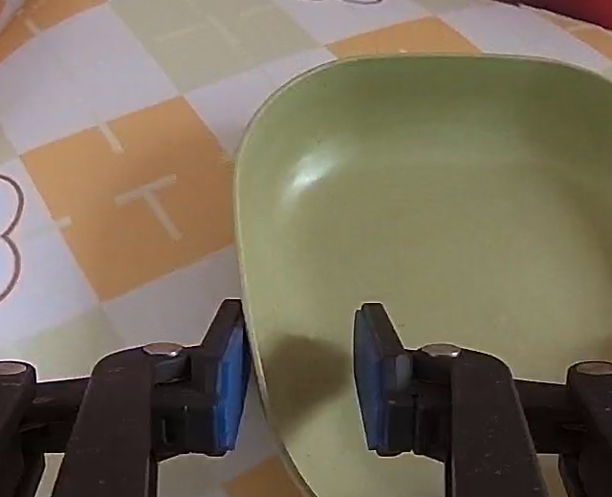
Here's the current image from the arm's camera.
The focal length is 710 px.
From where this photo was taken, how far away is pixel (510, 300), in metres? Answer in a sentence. That's 0.186 meters.
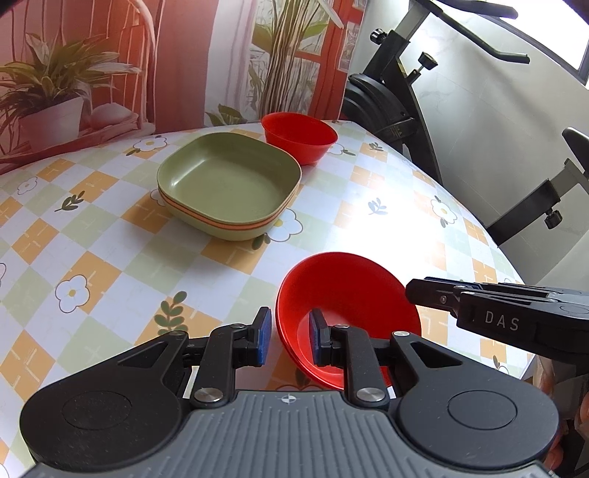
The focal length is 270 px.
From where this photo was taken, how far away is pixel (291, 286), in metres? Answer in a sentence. That's 0.186 meters.
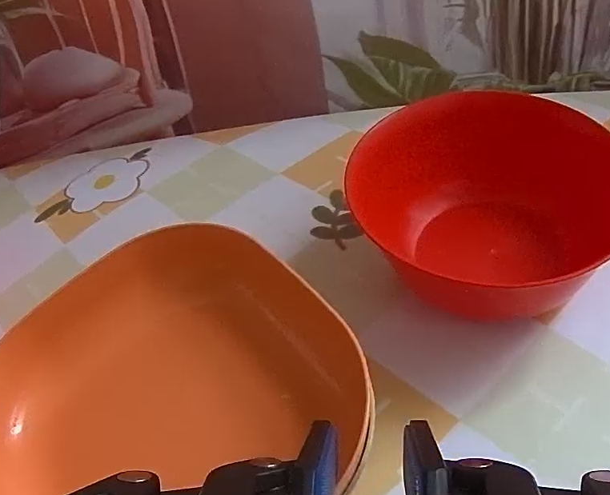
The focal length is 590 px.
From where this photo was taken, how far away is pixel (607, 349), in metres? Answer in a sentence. That's 0.214 meters.
